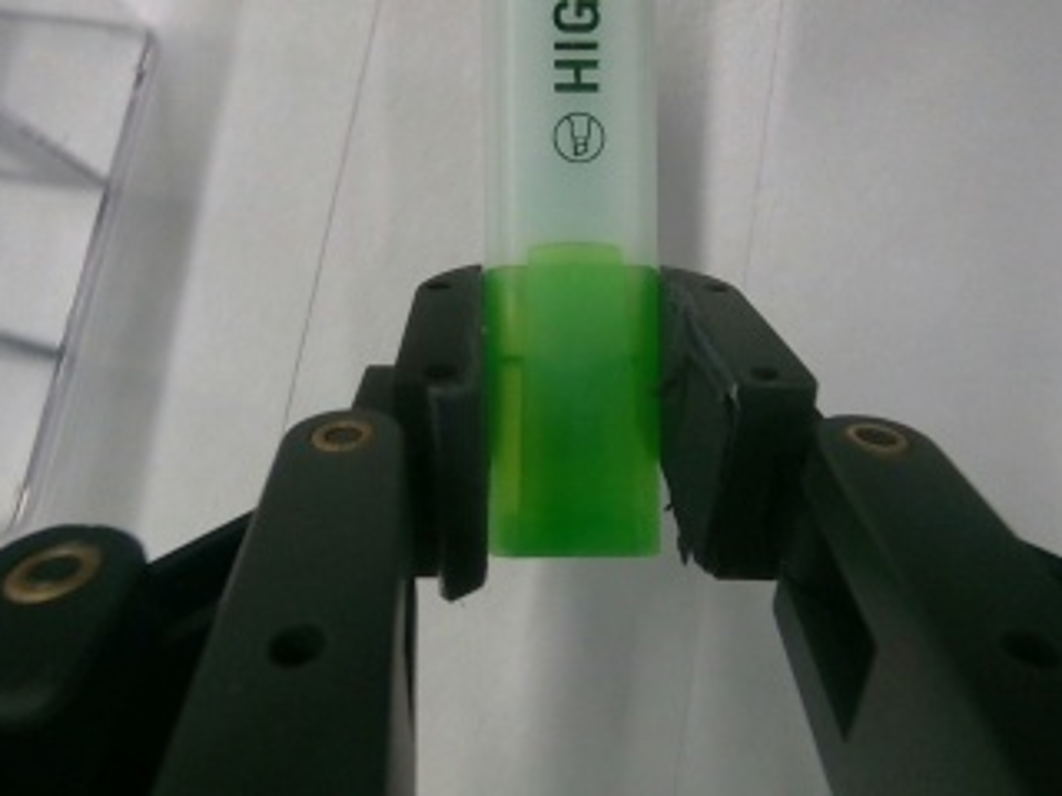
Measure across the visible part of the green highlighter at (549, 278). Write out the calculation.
True size ≈ 2.1 cm
Opposite edges: (486, 278), (655, 278)
Size in the image = 655 - 486 = 169 px
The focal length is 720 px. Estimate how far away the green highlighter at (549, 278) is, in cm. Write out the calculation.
Depth = focal length · true size / size in the image = 720 · 2.1 / 169 = 8.9 cm
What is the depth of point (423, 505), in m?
0.08
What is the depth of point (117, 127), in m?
0.17
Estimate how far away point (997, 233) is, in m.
0.15
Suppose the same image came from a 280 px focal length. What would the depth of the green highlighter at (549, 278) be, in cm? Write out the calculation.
Depth = focal length · true size / size in the image = 280 · 2.1 / 169 = 3.5 cm
